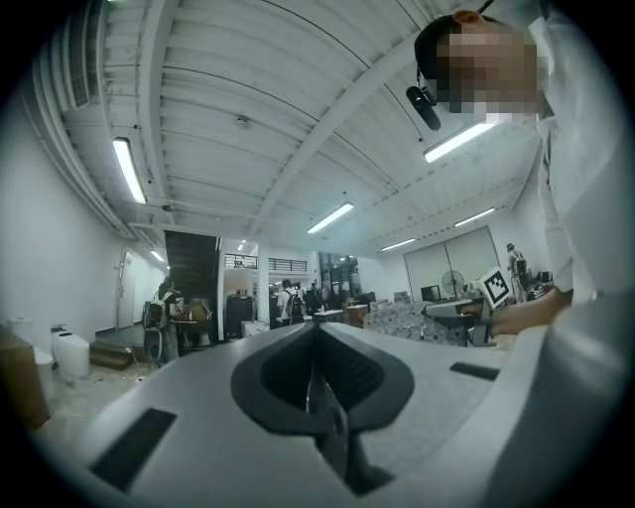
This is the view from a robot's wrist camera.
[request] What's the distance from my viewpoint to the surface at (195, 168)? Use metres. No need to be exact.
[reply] 1.5
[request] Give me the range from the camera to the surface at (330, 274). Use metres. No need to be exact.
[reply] 6.1
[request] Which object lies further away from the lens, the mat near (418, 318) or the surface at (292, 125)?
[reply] surface at (292, 125)
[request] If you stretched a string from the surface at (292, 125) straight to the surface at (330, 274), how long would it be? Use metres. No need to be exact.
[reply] 5.5
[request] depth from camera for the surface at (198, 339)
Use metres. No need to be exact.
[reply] 2.2
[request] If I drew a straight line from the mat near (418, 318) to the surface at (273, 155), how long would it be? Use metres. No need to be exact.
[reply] 2.0
